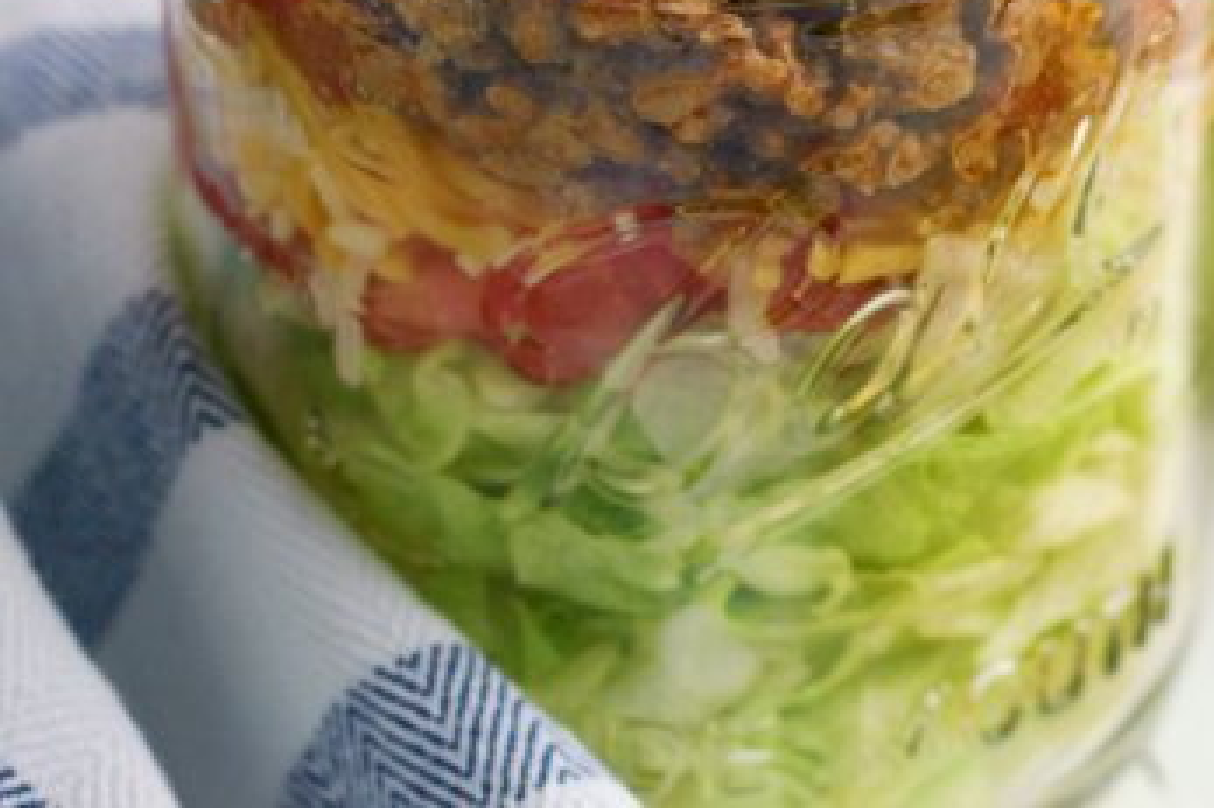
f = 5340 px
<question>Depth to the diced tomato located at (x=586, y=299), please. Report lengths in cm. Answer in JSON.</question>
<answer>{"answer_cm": 37.6}</answer>
